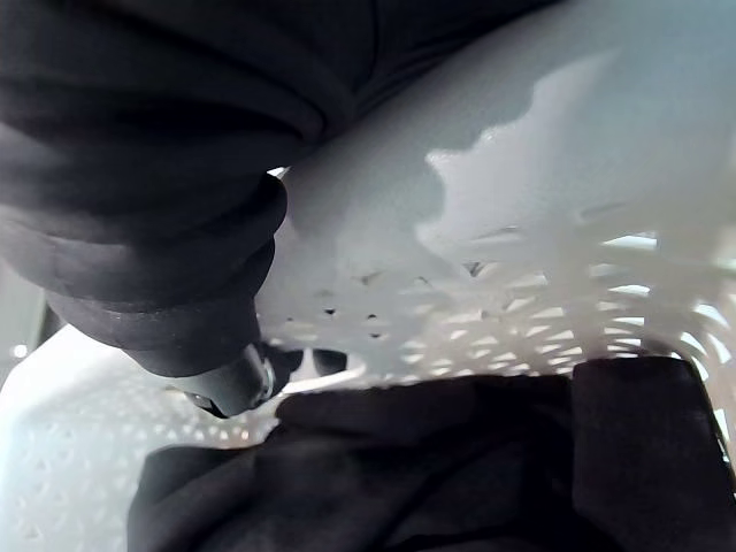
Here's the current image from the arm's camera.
What's the distance to the surface at [506, 181] from the camera position? In centimeters, please. Answer: 6.6
How far into the scene is the surface at [694, 421], counting from the camera? In centimeters, please. Answer: 10.9
I'd like to know the distance between the surface at [604, 351] and the surface at [506, 181]. In centimeters, please. Answer: 9.4
